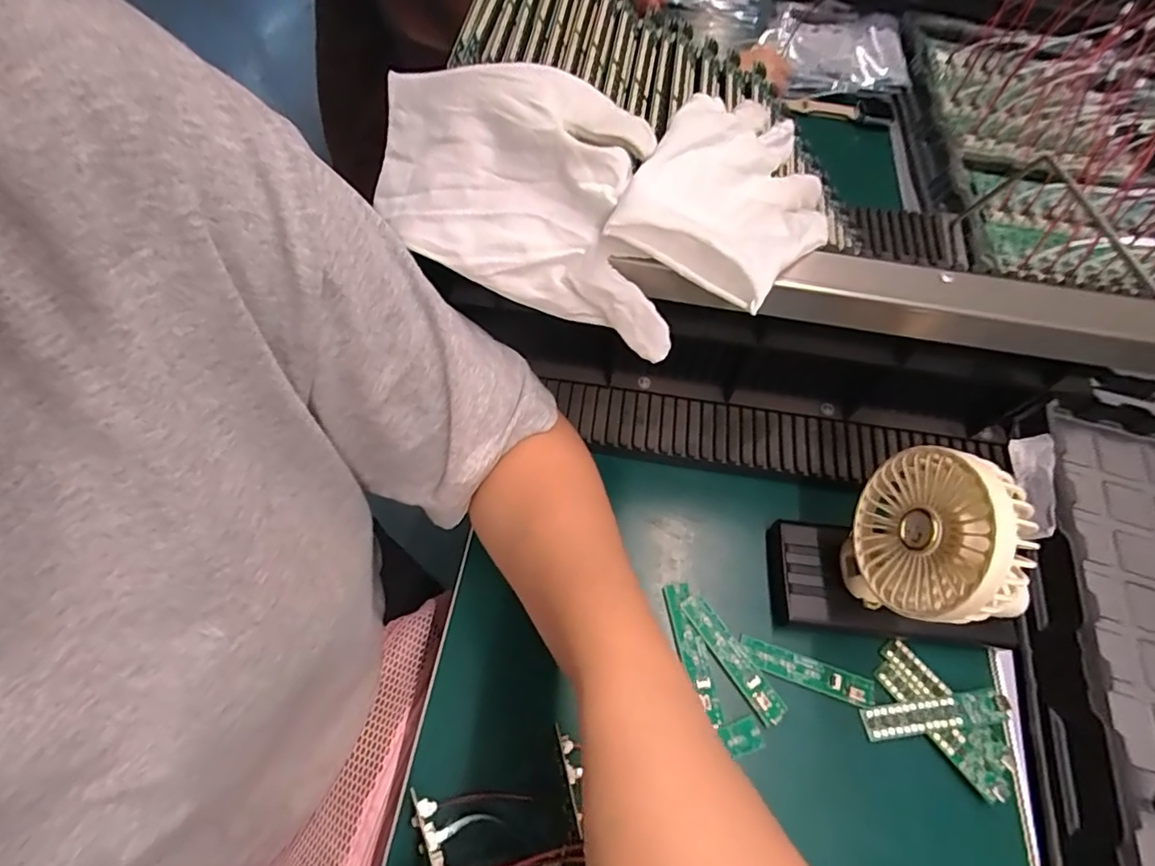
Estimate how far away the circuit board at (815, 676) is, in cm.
34.1
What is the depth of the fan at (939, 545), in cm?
29.8
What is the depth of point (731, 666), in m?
0.340
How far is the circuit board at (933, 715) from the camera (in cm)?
33.2
